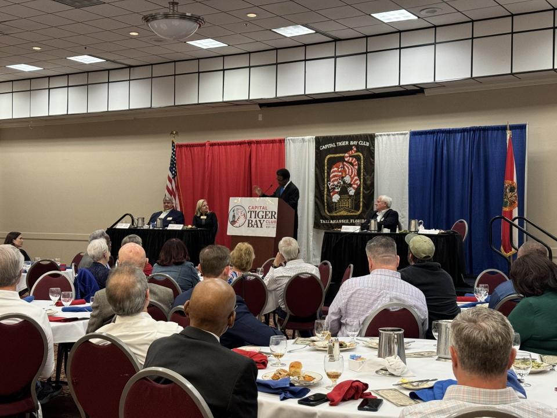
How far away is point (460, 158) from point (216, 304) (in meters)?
8.73

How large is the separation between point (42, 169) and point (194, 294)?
1480cm

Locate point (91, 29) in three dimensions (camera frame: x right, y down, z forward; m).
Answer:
(-3.04, -2.91, 10.34)

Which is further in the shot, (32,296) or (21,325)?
(32,296)

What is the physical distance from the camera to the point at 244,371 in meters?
2.04

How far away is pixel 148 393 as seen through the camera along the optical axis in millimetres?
2049

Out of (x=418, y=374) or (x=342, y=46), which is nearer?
(x=418, y=374)

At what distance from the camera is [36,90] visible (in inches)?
579

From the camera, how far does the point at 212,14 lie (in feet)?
30.6

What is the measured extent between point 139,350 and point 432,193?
27.1ft

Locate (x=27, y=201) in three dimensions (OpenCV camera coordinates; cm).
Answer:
(-635, -20, 1609)

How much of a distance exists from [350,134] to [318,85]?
1.07 m

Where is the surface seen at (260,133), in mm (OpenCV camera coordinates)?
(-365, -1511, 12703)

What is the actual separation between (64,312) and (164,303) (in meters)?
0.86

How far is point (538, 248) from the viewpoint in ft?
16.1

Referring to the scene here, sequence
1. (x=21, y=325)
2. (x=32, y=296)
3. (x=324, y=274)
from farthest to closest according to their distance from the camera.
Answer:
(x=324, y=274), (x=32, y=296), (x=21, y=325)

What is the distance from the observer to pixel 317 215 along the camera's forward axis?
11.7m

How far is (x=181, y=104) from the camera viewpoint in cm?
1270

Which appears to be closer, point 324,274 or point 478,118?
point 324,274

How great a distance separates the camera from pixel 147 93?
42.9 ft

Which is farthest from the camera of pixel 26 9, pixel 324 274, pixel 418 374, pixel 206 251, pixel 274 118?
pixel 274 118

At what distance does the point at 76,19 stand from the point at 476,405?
9525 millimetres

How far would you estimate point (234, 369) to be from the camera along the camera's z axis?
2037 millimetres
